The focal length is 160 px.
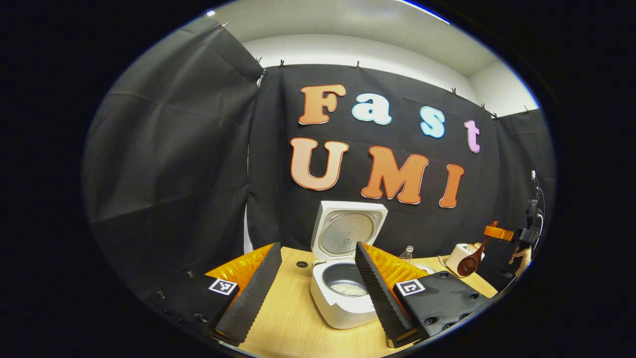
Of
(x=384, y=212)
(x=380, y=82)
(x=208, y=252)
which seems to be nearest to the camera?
(x=384, y=212)

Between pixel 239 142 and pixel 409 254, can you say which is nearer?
pixel 409 254

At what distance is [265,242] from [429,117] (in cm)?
145.9

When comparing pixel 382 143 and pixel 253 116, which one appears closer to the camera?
pixel 382 143

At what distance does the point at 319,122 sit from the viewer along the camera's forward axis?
2.824ft

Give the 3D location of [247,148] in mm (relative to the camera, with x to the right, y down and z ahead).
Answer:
(-441, -234, 923)

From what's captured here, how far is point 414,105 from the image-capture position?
752 mm

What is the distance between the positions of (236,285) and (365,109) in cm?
97.9

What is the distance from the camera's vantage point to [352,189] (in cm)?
85.0

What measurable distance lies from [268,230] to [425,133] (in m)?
1.242

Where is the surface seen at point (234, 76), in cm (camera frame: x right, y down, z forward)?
(-46.4, -66.8, 61.5)

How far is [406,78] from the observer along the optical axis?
2.449 ft

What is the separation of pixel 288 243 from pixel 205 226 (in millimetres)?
572

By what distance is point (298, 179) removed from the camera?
2.993ft

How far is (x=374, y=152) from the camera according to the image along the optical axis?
2.653 feet

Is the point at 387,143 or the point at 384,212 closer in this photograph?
the point at 384,212

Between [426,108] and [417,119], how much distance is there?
0.135m

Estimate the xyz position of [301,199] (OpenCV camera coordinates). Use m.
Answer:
(-0.087, 0.125, 0.925)

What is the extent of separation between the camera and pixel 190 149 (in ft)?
1.628

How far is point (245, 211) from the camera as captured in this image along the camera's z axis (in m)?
0.969

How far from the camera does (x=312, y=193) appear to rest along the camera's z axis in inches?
35.56

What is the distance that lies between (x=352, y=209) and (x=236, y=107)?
85.2 centimetres

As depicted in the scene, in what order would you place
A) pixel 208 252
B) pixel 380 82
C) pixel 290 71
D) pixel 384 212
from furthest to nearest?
pixel 290 71 → pixel 380 82 → pixel 208 252 → pixel 384 212
